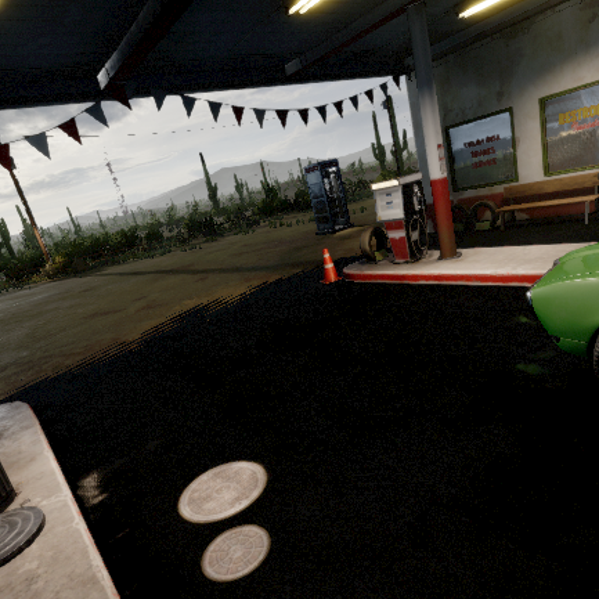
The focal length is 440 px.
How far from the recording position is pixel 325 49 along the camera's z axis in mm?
8395

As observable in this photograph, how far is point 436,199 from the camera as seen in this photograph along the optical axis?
766 cm

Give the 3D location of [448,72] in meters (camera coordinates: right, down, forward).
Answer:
(3.52, -5.25, 10.79)

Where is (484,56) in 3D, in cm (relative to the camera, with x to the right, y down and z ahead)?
(406, -524, 1003)

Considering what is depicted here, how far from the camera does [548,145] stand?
9.56 meters

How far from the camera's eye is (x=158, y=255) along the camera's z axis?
90.2ft

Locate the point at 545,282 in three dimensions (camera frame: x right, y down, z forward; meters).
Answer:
(1.88, -0.11, 3.35)

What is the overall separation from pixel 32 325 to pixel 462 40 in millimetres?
12876

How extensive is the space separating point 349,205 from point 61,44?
28.6 m

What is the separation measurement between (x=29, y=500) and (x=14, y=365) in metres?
6.37

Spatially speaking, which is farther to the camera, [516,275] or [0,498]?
[516,275]

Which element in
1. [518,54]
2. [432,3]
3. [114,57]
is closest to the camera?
[114,57]

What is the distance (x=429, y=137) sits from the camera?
7.42 metres

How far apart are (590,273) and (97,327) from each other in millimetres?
10168

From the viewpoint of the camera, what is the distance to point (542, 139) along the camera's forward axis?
9.53 m

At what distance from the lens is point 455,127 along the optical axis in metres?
11.1

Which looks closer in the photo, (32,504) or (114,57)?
(32,504)

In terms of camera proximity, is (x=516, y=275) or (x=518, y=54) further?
(x=518, y=54)

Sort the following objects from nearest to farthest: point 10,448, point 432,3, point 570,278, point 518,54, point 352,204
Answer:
1. point 570,278
2. point 10,448
3. point 432,3
4. point 518,54
5. point 352,204

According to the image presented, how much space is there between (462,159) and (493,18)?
2852 millimetres

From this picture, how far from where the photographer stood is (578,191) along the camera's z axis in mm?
9285

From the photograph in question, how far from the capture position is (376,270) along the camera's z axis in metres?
8.39

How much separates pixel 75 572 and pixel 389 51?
11.1 m
